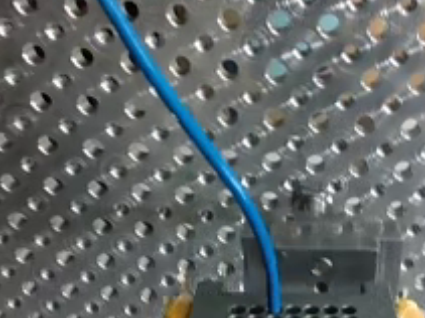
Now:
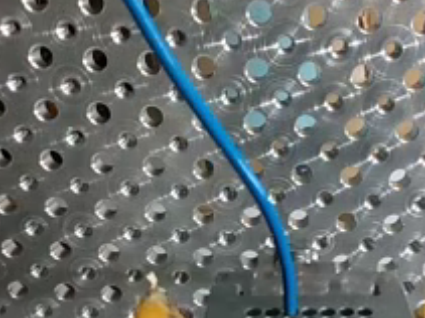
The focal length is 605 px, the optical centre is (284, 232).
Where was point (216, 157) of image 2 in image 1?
[239, 106]
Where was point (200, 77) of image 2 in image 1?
[226, 28]
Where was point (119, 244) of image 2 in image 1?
[151, 184]
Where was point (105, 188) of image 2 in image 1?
[137, 132]
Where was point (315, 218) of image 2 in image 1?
[330, 163]
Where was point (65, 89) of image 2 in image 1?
[101, 39]
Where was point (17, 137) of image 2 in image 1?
[57, 84]
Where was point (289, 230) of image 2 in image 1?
[305, 175]
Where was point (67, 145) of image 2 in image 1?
[103, 92]
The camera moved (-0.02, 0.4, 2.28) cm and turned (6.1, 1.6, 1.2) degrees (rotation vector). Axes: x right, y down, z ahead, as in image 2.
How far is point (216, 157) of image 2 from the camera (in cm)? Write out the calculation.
In image 1: (239, 106)
Lens distortion: small
Without the rotation = (239, 106) rotated by (-6.1, -1.6, -1.2) degrees = (221, 173)
Disparity in y = 173 - 157 = 16 px
Pixels from centre = 173 - 232 = -59 px
Depth = (focal length * move down - pixels from centre * move ahead) / disparity = (605 * 0.4 - (-59) * 2.28) / 16 = (242 - (-134.52)) / 16 = 376.52 / 16 = 23.5 cm
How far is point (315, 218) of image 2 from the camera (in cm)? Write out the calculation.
In image 1: (330, 163)
Lens distortion: small
Without the rotation = (330, 163) rotated by (-6.1, -1.6, -1.2) degrees = (312, 227)
Disparity in y = 227 - 218 = 9 px, too small to triangulate
Estimated depth: about 25.5 cm
